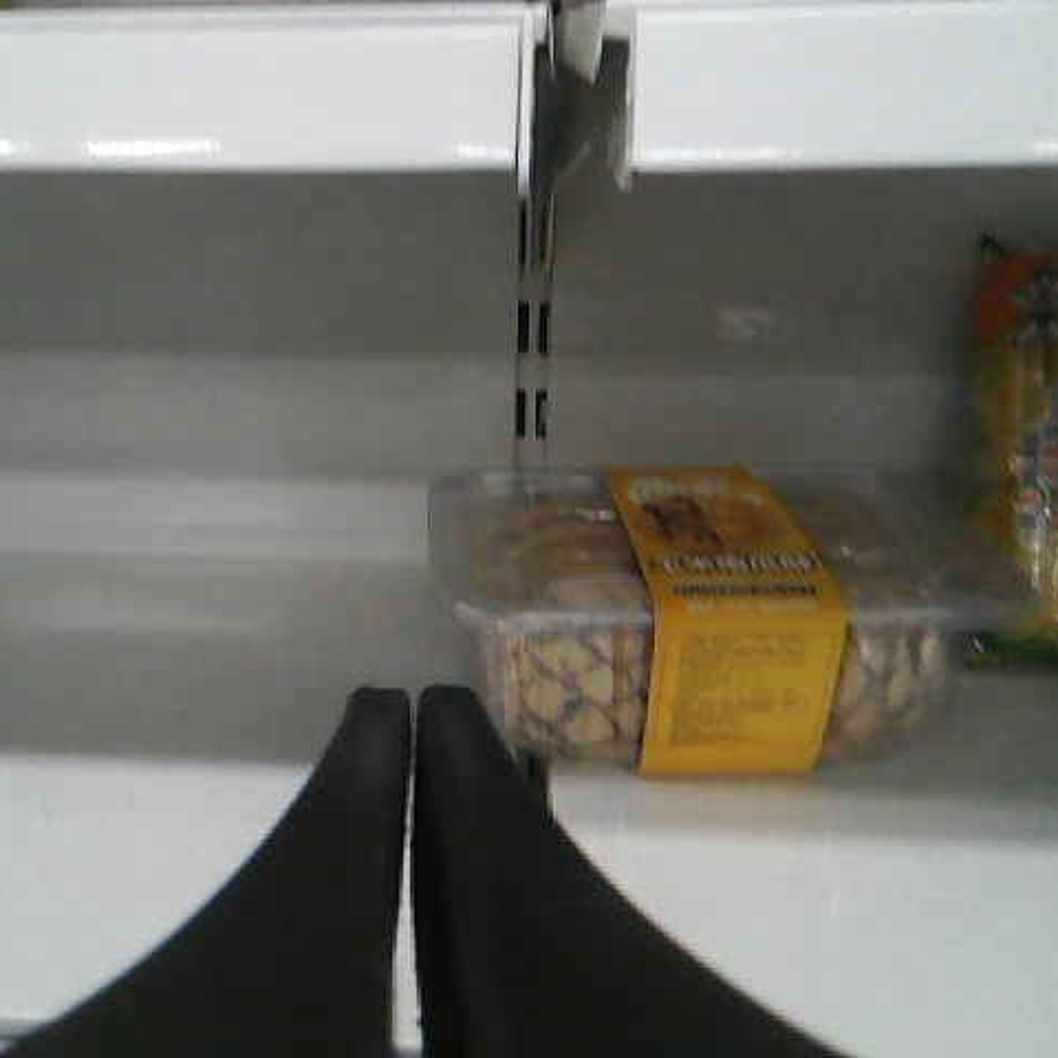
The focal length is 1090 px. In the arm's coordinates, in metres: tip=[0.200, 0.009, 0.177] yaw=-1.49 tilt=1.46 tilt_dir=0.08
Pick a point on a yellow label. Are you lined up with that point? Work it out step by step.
Yellow label: at (752, 616)
Spot straight below the gripper: below the image
Gap right in the image ≈ 0.131 m
Gap up in the image ≈ 0.251 m
Image right, in the arm's axes = (cos(yaw), sin(yaw)) = (cos(-1.49), sin(-1.49)) = (0.081, -0.997)
Image up, in the arm's axes = (-sin(yaw), cos(yaw)) = (0.997, 0.081)
Move = gap right × image right + gap up × image up = 0.131 × (0.081, -0.997) + 0.251 × (0.997, 0.081) = (0.261, -0.110) m
Target = tip + move = (0.200, 0.009) + (0.261, -0.110) = (0.461, -0.101) m
Distance to move = √(0.261² + (-0.110)²) = 0.283 m
Lined up (within 0.02 m)? 0.283 ≥ 0.02, so no
